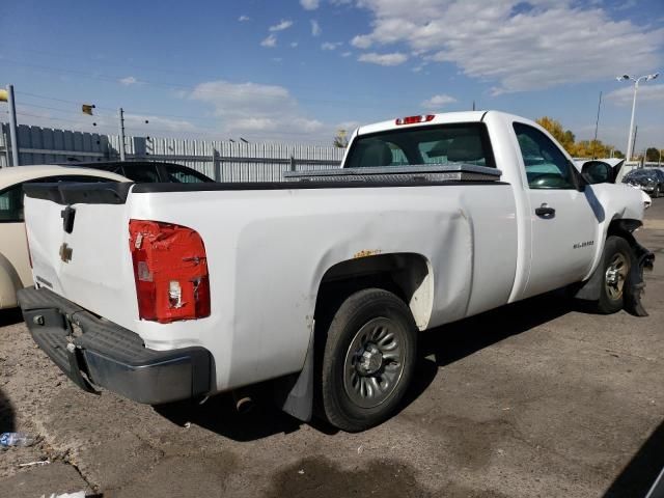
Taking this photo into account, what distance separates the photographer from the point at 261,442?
325 centimetres

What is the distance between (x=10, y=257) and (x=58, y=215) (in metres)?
2.47

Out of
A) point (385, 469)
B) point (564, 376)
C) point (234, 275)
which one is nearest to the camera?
point (234, 275)

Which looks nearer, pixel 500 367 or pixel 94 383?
pixel 94 383

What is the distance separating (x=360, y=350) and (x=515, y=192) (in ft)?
6.03

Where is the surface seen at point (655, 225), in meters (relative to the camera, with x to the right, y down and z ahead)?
(9.69, -0.70, 16.02)

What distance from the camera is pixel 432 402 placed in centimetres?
375

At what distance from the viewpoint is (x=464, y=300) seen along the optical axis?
3668 mm

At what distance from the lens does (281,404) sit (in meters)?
2.98

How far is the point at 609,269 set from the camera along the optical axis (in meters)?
5.55

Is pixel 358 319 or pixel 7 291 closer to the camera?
pixel 358 319

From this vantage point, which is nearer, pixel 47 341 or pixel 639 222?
pixel 47 341

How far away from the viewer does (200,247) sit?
2.34 m

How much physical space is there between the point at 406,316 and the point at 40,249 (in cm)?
240

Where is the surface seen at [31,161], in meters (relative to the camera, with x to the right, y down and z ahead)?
(-6.92, -2.02, 12.30)

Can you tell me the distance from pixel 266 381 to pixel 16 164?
10.00 meters

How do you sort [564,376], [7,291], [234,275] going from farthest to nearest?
[7,291]
[564,376]
[234,275]

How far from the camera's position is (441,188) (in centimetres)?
343

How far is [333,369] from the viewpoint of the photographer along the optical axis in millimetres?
2961

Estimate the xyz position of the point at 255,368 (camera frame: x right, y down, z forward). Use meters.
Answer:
(-0.37, 0.58, 2.60)

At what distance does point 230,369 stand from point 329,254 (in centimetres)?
75

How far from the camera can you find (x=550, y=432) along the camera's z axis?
331 cm

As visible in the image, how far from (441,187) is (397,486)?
1797mm
